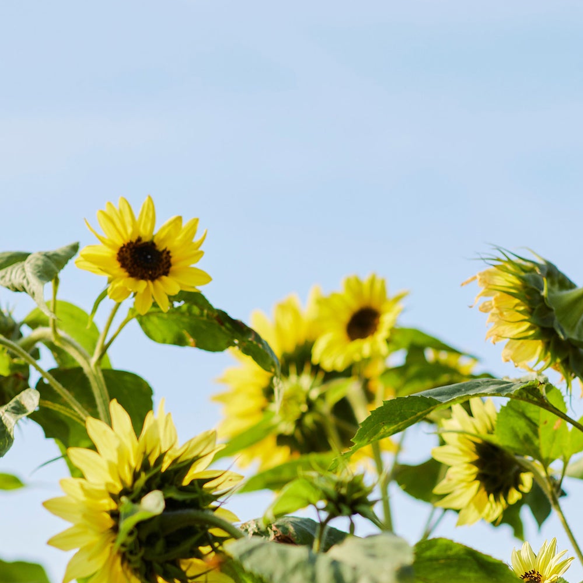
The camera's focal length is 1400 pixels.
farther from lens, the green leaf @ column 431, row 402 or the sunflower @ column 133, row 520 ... the green leaf
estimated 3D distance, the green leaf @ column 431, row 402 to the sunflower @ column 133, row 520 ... 33.4 cm
